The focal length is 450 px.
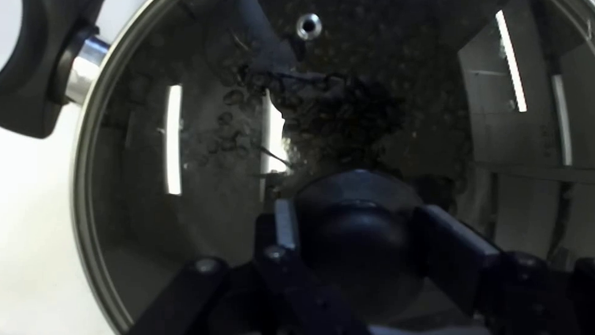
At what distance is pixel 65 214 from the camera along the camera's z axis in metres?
0.326

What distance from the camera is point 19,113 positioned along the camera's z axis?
187 millimetres

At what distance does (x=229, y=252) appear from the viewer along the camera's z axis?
21.9 cm

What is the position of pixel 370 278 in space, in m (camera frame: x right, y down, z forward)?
(0.024, 0.038, 0.152)

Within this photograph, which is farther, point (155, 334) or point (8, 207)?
point (8, 207)

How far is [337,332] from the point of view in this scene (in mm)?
88

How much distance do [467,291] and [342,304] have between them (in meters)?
0.053

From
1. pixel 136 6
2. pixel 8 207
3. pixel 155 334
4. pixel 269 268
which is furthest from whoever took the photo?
pixel 8 207

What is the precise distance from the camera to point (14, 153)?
1.029 feet

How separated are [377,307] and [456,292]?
27 mm

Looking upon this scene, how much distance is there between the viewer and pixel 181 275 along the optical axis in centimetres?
11.1

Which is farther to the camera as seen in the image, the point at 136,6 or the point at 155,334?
the point at 136,6

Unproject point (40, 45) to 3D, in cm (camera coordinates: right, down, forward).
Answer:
(-10.3, -4.9, 17.6)

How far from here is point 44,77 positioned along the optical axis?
18.0 cm

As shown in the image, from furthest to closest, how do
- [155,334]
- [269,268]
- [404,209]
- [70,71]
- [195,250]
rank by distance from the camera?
1. [195,250]
2. [70,71]
3. [404,209]
4. [269,268]
5. [155,334]

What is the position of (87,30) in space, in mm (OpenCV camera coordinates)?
(-88, -58, 186)

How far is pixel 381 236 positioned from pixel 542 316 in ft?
0.196

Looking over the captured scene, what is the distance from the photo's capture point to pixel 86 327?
1.154 ft

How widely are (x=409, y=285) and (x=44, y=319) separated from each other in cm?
32.2

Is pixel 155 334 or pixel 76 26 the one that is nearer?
pixel 155 334

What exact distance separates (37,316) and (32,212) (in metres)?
0.091

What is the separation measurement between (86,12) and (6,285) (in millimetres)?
266

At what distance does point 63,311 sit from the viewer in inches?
13.68
